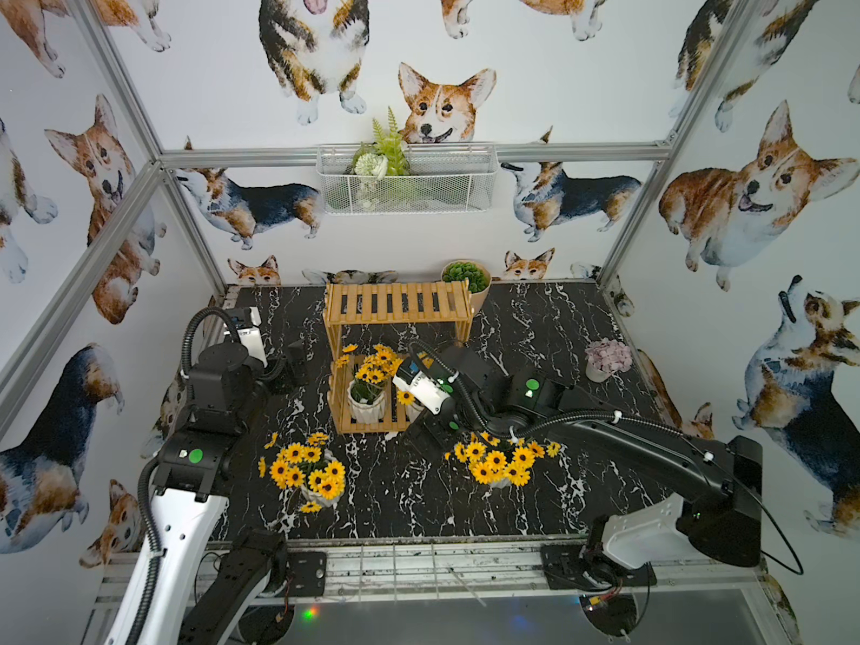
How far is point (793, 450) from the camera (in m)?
0.70
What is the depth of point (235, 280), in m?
1.26
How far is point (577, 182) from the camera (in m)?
1.03
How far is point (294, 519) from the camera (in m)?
0.82
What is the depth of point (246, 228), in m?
1.11
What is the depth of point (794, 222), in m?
0.70
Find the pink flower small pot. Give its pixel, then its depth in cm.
(607, 357), 95.1 cm
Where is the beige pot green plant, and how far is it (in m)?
(478, 277), 1.113 m
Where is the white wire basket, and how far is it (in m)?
(464, 177), 0.858 m
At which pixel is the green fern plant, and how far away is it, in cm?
(386, 155), 83.5 cm
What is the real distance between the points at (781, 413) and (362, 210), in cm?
89.3
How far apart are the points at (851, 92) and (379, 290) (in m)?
0.81
